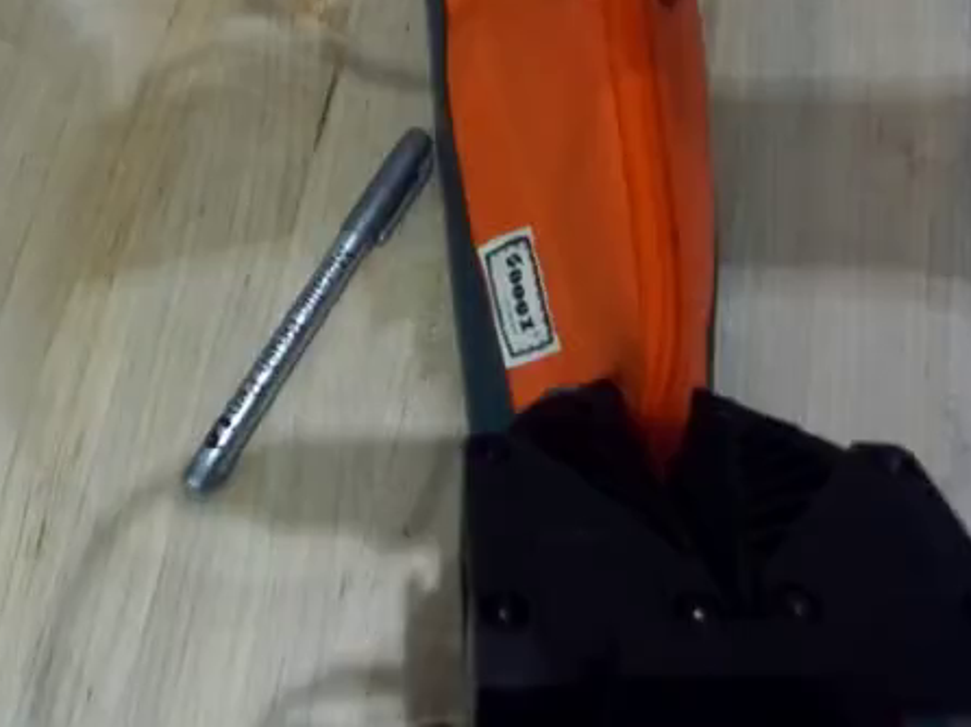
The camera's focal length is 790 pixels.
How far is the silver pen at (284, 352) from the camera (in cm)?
26.4
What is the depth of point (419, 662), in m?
0.24
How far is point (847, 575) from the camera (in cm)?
10.8
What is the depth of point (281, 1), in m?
0.30
